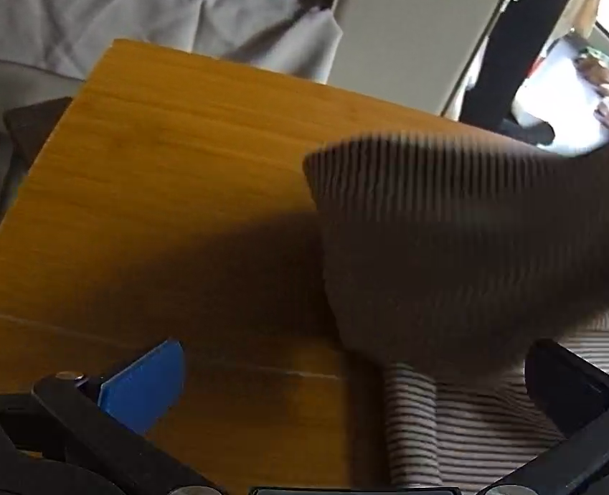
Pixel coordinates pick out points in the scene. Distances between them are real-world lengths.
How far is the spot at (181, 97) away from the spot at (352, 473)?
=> 26.6 cm
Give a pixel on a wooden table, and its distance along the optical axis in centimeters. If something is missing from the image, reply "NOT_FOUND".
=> (150, 198), 28.1 cm
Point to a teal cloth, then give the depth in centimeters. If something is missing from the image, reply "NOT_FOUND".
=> NOT_FOUND
